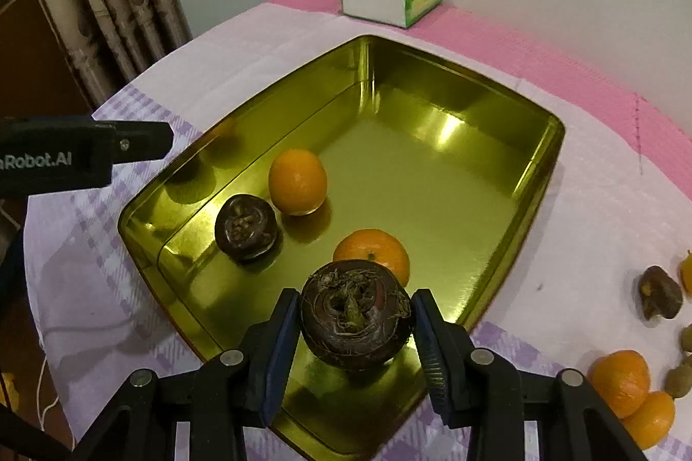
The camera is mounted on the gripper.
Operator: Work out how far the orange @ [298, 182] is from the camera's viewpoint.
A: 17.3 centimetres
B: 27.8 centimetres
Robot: A
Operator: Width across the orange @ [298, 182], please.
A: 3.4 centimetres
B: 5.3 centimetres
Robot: A
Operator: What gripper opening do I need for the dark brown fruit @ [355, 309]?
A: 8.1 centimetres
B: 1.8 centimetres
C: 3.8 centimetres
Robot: C
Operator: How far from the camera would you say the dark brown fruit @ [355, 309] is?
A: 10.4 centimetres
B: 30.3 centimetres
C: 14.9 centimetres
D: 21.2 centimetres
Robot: A
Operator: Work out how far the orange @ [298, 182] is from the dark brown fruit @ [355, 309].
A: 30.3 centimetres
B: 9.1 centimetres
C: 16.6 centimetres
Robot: B
